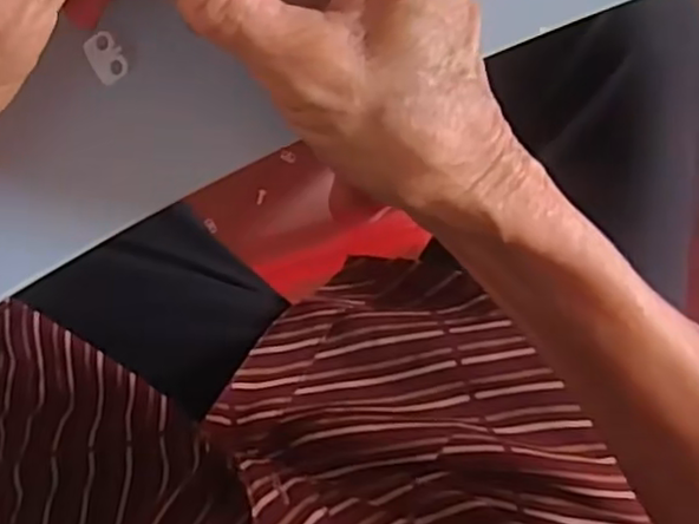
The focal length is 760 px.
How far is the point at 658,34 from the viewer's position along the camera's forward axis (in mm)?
444

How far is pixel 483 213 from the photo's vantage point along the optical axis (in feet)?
0.710

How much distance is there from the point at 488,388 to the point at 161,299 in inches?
8.61

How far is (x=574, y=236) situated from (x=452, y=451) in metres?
0.203

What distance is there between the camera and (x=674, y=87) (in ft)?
1.471

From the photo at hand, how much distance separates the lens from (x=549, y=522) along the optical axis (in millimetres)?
406

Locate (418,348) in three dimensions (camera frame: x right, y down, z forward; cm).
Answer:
(3.4, 4.4, 43.7)

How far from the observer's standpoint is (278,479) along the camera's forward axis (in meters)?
0.337

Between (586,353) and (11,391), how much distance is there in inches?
12.76

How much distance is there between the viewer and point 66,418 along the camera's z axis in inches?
16.48

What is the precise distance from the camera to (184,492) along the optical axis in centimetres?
37.8

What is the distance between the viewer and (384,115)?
193 millimetres

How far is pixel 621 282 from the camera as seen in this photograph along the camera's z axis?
0.780ft

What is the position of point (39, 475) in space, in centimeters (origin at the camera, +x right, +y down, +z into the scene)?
(-16.7, 11.3, 40.7)

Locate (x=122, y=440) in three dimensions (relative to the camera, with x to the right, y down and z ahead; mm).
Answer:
(-121, 93, 406)

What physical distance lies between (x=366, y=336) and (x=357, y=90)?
0.866ft
